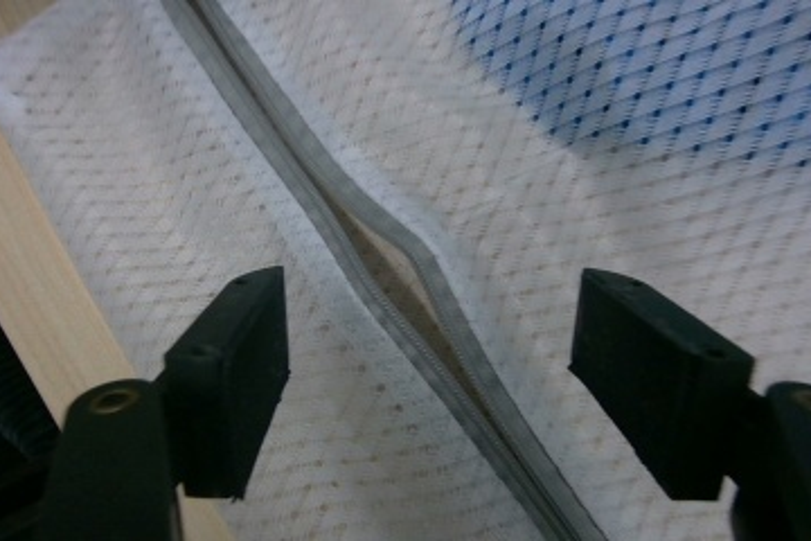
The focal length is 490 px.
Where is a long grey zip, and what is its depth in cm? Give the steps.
Location: (298, 156)
Edges: (355, 290), (420, 242)
Apparent size = √((420 - 355)² + (290 - 242)²) = 81 px
Real size ≈ 2.3 cm
Depth = focal length · real size / apparent size = 490 · 2.3 / 81 = 13.9 cm
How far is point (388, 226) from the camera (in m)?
0.14
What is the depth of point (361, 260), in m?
0.15
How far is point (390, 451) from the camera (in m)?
0.14
